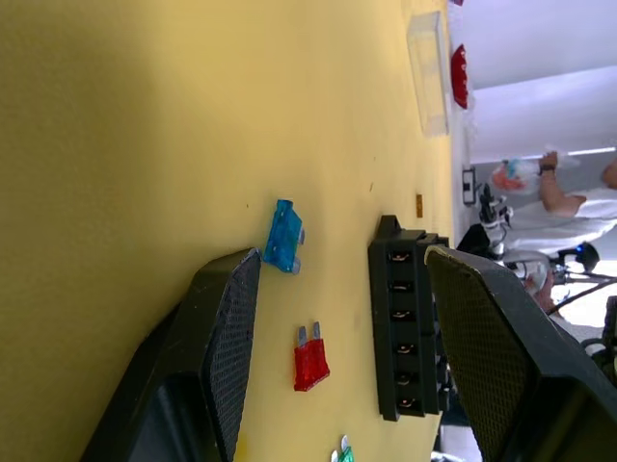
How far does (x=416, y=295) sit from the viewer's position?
19.2cm

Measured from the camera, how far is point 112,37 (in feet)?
0.224

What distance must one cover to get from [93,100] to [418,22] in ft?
1.035

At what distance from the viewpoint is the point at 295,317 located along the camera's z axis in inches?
4.92

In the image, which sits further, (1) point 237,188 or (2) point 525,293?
(1) point 237,188

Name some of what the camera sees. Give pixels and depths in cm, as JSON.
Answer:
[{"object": "blue fuse", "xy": [284, 236], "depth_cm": 11.2}]

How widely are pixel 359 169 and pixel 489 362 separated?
0.133 metres

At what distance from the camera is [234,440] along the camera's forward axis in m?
0.070

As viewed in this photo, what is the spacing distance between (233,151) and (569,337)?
0.082m

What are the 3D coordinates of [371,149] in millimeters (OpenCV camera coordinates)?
(35, -42, 208)

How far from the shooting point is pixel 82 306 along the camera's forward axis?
0.063 m

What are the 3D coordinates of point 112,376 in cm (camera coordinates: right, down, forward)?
(-3.5, 2.7, 6.8)

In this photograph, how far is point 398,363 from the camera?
202mm

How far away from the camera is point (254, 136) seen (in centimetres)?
10.6

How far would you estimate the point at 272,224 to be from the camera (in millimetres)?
114

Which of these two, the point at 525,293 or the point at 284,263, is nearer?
the point at 525,293

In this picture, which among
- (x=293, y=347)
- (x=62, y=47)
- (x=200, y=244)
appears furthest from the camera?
(x=293, y=347)

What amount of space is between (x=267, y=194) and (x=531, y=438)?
0.083 m
